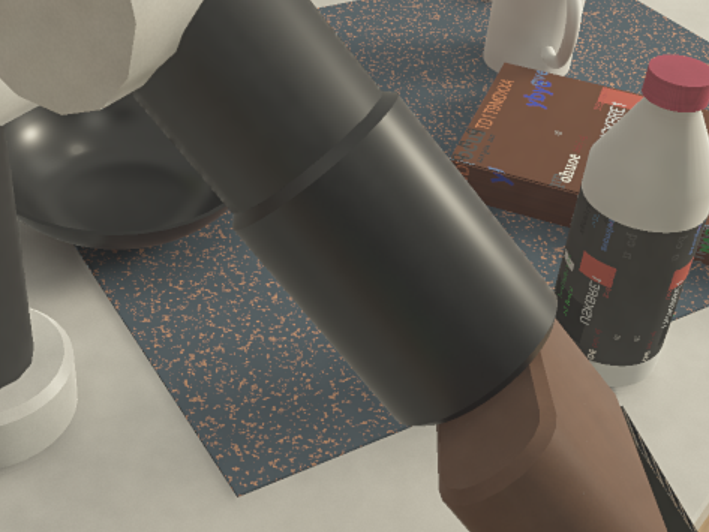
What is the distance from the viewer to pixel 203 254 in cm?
63.8

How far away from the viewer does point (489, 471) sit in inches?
10.00

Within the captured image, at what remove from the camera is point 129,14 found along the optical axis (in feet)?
0.77

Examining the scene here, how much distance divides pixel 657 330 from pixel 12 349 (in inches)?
12.38

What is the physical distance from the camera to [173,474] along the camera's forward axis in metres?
0.51

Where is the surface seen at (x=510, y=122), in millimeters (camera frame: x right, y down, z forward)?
(103, -95, 732)

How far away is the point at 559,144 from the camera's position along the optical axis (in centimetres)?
71.5

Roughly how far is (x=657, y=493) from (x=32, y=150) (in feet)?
1.51

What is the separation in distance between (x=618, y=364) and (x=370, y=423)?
132mm

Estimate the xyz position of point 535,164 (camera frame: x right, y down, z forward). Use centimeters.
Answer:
(11.4, -6.4, 69.4)

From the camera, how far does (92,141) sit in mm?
698

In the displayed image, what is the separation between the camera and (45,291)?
0.60 m

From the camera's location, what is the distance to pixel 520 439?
0.26 metres

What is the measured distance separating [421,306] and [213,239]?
1.280 feet
